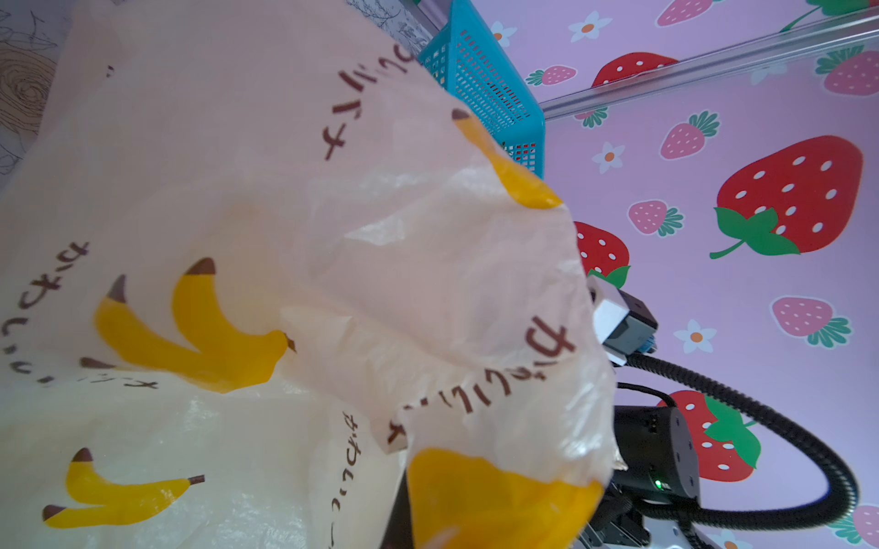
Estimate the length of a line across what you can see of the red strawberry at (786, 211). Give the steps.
Physical size: about 17.1 cm
Edges: (783, 149), (789, 253)
Apparent size = sqrt((789 - 783)^2 + (253 - 149)^2) = 104 px
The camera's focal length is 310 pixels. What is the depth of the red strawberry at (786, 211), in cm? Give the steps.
Distance = focal length * physical size / apparent size = 310 * 17.1 / 104 = 51.0 cm
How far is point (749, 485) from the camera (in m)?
0.578
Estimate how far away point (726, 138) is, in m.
0.578
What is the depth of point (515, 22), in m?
0.499
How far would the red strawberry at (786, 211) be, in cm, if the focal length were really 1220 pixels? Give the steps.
Distance = focal length * physical size / apparent size = 1220 * 17.1 / 104 = 200.6 cm
